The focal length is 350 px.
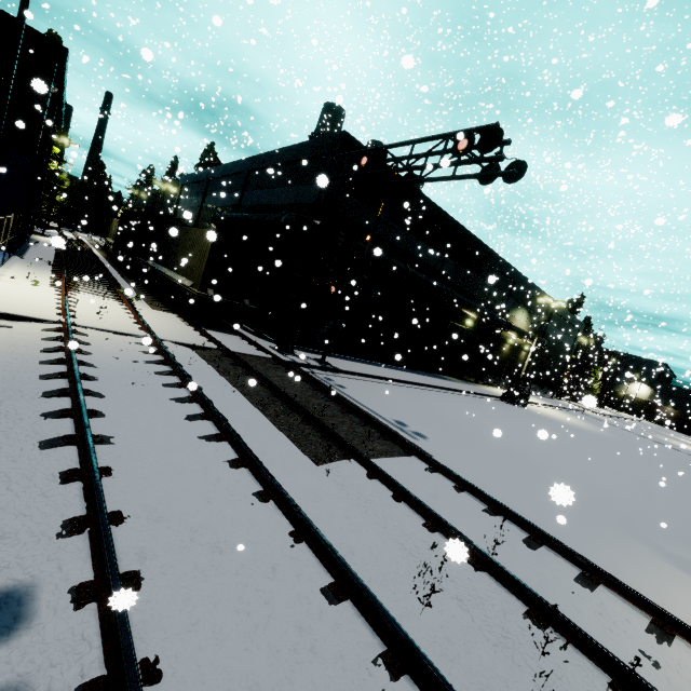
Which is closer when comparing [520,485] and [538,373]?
[520,485]

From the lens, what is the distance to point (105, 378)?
6.88m

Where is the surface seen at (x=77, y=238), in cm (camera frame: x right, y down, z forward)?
(-3859, -1545, 4969)

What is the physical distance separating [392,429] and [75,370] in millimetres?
7907

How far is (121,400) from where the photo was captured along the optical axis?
6.23m

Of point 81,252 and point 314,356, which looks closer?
point 314,356

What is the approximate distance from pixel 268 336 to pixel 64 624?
16558 mm

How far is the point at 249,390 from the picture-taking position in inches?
370

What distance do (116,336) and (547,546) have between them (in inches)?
451

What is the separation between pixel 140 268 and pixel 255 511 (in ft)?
83.5

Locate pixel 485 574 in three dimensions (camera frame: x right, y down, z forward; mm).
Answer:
(1929, 3165, 4766)

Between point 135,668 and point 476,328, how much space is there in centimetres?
3102

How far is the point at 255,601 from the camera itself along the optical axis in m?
3.23

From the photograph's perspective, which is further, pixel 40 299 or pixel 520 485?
pixel 40 299

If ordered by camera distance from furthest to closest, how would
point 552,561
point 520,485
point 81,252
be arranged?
point 81,252, point 520,485, point 552,561

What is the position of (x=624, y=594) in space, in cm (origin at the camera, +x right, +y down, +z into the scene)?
(426, 380, 527)

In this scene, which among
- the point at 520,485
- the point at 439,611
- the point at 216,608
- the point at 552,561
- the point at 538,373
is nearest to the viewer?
the point at 216,608

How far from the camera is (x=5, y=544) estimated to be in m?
3.05

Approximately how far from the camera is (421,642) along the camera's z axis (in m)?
3.35

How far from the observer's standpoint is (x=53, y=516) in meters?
3.42

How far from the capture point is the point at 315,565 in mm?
3898

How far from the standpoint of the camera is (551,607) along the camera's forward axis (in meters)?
4.22

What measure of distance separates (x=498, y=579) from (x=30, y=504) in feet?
18.5
